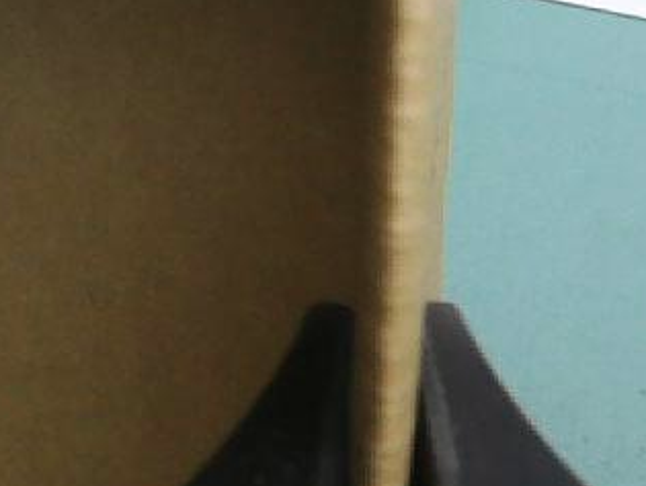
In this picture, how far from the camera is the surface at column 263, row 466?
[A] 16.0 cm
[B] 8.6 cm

[B]

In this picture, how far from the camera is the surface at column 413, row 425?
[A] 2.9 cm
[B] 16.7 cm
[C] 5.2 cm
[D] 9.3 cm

[D]

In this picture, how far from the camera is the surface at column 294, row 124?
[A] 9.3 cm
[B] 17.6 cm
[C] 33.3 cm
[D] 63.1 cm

[B]

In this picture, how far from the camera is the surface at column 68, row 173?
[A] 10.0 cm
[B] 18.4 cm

[B]

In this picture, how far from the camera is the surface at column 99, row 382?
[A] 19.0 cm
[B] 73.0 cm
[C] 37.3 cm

[A]

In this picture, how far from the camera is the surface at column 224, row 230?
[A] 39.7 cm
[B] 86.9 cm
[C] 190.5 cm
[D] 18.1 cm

[D]

